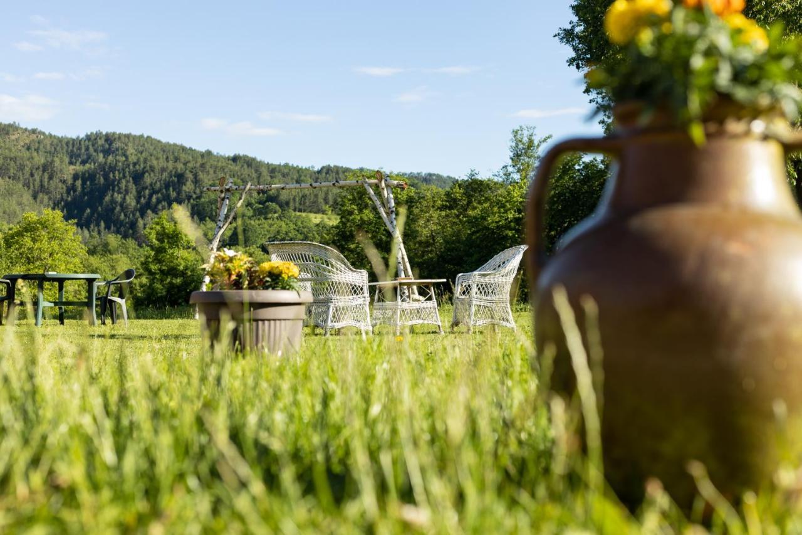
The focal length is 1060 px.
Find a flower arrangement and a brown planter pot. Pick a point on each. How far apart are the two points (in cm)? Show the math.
Flower arrangement: pixel (249, 273), depth ≈ 498.1 cm
Brown planter pot: pixel (255, 317), depth ≈ 472.8 cm
Difference across the image ≈ 20.4 cm
Depth difference = 498.1 - 472.8 = 25.3 cm
Total distance = √(difference across the image² + depth difference²) = √(20.4² + 25.3²) = 32.5 cm
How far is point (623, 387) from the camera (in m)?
2.913
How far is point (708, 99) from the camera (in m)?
2.941
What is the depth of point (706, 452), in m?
2.902
